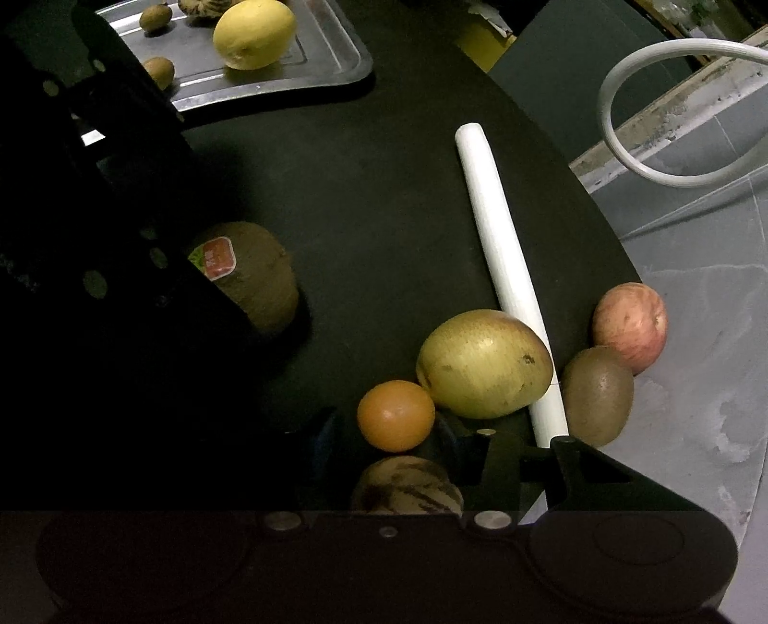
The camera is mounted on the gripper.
A horizontal line sweeps down the photo from the top edge. Which of the striped brown fruit at (408, 485) or the pink apple does it touch first?

The pink apple.

If the pink apple were knocked directly away from the small orange at (395, 415), would it slide toward the left or right edge of the picture?

Right.

Starting at the middle of the photo, does the path to the plain kiwi head away from or towards the left border?

Away from.

Starting at the pink apple and applying the offset to the small orange at (395, 415) twice, on which side of the small orange at (395, 415) do you land, right or left?

Left.

